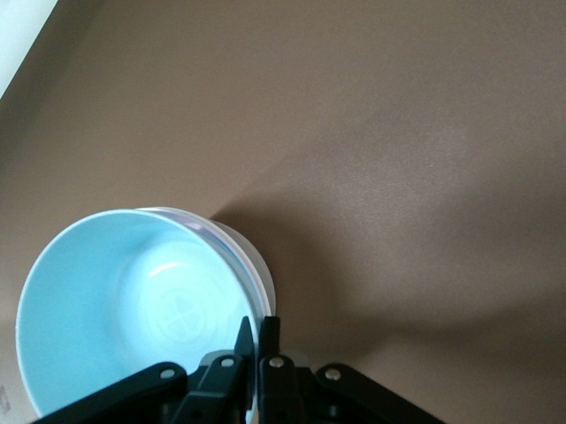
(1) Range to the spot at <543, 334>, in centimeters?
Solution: 15.1 centimeters or so.
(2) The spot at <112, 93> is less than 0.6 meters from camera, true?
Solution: Yes.
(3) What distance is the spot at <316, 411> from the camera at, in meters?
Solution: Approximately 0.108 meters.
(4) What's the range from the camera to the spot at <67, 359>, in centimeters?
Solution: It's roughly 17.6 centimeters from the lens.
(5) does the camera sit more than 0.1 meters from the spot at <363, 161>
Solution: Yes.
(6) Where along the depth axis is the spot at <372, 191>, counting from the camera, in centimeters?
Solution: Roughly 18.6 centimeters from the viewpoint.
